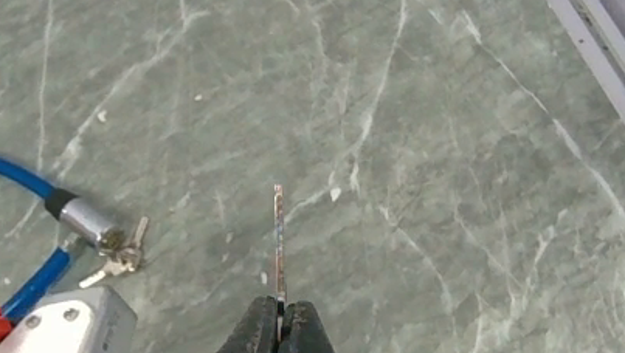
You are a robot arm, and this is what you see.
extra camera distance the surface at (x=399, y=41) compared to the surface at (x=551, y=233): 8.0 centimetres
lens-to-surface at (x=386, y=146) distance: 47.3 centimetres
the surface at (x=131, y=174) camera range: 49.7 centimetres
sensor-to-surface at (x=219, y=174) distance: 48.5 centimetres
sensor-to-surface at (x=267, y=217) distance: 46.5 centimetres
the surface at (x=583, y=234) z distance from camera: 42.5 centimetres
